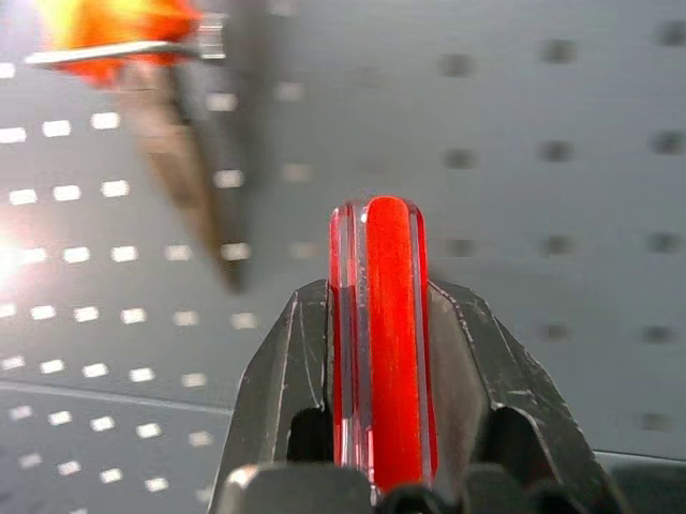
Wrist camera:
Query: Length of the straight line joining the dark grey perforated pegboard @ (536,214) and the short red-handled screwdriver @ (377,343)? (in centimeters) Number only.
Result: 6.3
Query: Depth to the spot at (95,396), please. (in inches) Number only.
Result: 7.0
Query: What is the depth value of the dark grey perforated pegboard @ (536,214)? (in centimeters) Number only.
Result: 11.7
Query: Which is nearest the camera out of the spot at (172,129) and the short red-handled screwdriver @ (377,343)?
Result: short red-handled screwdriver @ (377,343)
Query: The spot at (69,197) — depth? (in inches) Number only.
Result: 6.3
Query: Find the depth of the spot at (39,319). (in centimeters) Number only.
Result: 18.1
